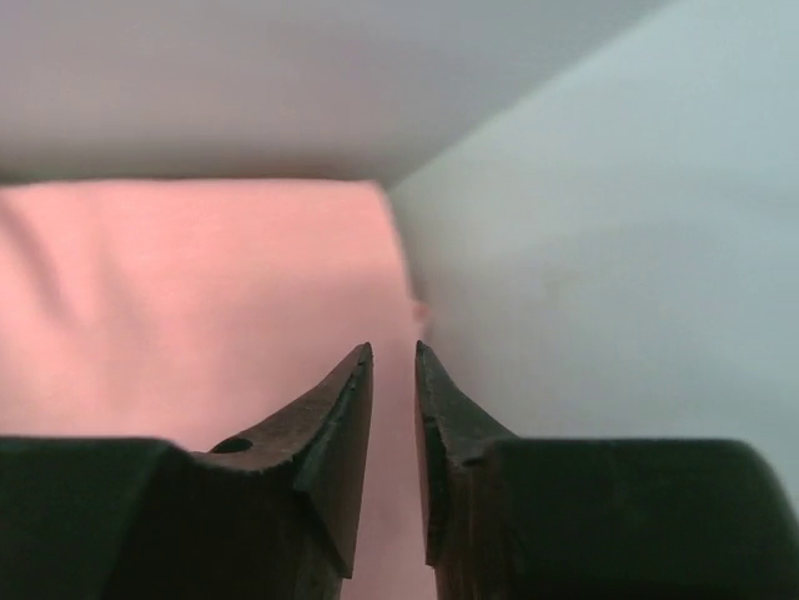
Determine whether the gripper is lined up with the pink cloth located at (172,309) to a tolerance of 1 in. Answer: Nope.
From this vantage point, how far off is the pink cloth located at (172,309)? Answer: About 5.9 in.
